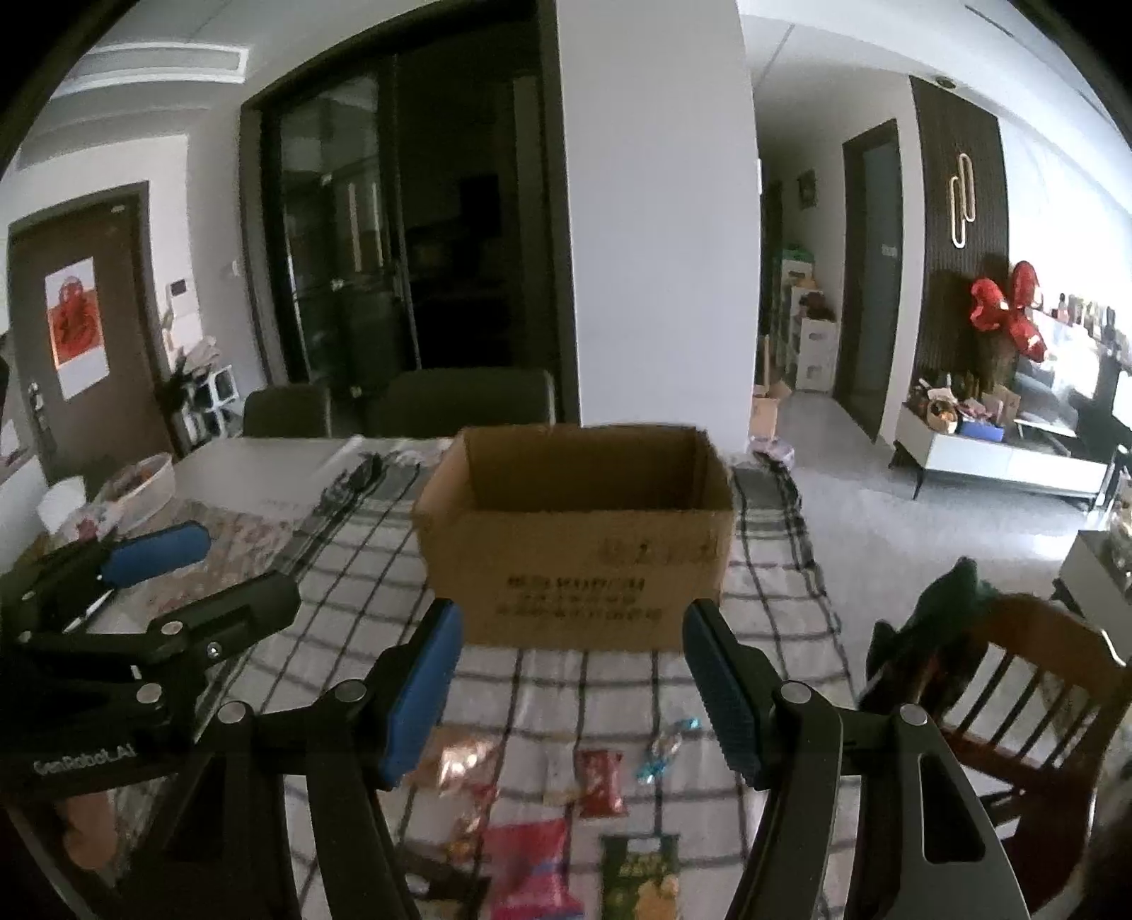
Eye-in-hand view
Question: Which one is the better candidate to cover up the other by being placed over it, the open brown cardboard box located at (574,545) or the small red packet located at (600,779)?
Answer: the open brown cardboard box

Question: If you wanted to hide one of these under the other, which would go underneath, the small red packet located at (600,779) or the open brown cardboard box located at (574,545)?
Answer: the small red packet

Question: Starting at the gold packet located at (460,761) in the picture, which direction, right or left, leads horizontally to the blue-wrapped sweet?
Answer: right

